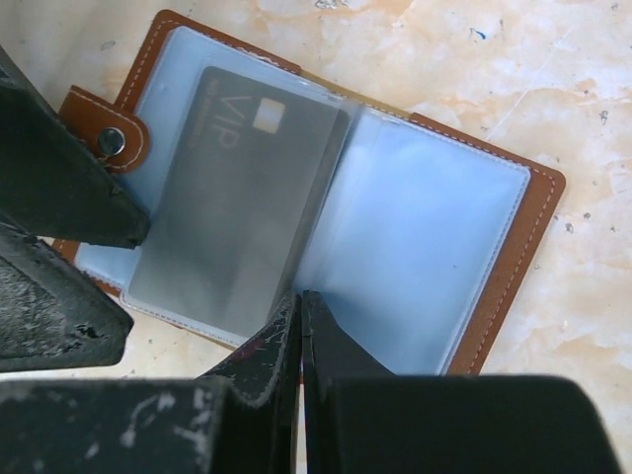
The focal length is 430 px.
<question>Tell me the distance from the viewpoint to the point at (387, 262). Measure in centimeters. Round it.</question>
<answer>15 cm.</answer>
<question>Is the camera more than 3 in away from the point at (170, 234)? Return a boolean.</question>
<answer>True</answer>
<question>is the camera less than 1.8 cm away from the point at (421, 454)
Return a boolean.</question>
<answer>False</answer>
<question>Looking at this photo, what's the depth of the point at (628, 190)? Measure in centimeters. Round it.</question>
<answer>15 cm.</answer>
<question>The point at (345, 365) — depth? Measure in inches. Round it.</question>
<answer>3 in.</answer>
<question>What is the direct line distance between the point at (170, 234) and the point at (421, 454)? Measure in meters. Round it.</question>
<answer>0.14 m.</answer>
